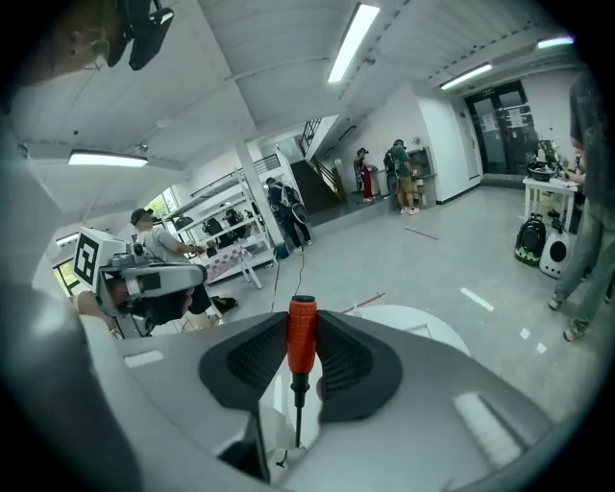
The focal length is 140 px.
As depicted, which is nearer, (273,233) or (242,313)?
(242,313)

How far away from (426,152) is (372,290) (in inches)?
126.32

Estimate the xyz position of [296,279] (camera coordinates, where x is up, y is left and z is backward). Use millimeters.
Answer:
(-555, 91, -2163)

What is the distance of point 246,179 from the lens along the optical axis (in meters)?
2.959

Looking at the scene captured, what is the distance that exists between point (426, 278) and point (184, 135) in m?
4.128

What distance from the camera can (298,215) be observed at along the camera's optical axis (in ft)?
9.514

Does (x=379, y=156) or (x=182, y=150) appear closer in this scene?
(x=182, y=150)

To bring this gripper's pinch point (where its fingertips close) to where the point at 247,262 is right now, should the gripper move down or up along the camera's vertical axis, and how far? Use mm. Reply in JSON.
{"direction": "down", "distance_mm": 248}

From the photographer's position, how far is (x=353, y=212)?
134.46 inches

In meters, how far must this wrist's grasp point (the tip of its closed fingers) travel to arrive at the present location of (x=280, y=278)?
2.375

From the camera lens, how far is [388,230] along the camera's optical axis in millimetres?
2480

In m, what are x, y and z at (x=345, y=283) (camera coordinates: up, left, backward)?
(-0.497, -0.513, -1.673)

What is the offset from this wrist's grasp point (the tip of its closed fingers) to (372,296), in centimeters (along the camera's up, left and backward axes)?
(-48.8, -70.5, -122.6)

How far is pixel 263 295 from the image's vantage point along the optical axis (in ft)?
6.803

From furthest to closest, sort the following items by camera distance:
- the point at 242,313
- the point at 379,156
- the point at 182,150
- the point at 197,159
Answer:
the point at 379,156, the point at 197,159, the point at 182,150, the point at 242,313

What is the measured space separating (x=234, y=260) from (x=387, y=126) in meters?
4.779

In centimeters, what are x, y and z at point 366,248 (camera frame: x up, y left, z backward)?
(-9.6, -102.1, -221.6)

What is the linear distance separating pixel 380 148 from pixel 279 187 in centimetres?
335.9

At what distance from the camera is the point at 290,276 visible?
2.315 m

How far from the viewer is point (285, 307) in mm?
1642

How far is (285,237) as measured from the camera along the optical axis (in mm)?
3552

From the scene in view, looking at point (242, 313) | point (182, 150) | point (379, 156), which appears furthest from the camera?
point (379, 156)

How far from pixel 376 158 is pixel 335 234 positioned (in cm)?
302.2

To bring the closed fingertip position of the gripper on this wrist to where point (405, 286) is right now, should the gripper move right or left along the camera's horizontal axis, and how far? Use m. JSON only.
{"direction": "right", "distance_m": 1.025}

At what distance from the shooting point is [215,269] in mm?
1840

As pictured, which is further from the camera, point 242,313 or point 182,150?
point 182,150

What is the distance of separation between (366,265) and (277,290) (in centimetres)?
130.1
